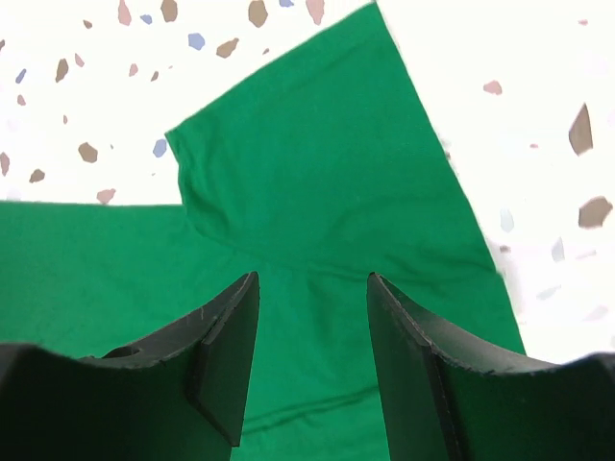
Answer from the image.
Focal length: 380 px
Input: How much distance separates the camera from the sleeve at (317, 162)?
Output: 9.8 inches.
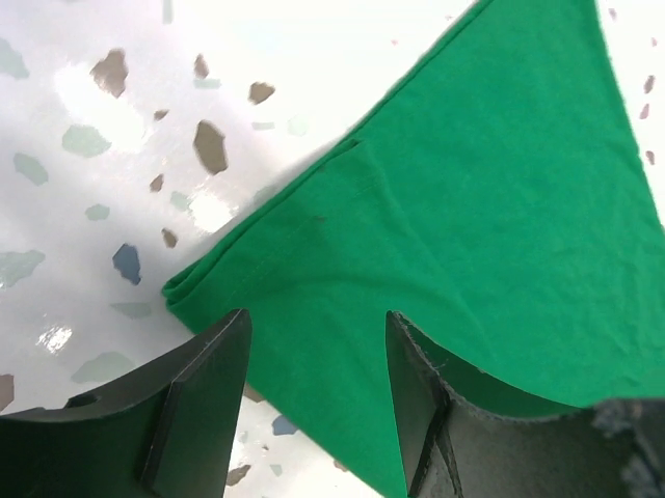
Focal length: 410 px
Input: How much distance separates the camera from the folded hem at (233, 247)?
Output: 6.8 inches.
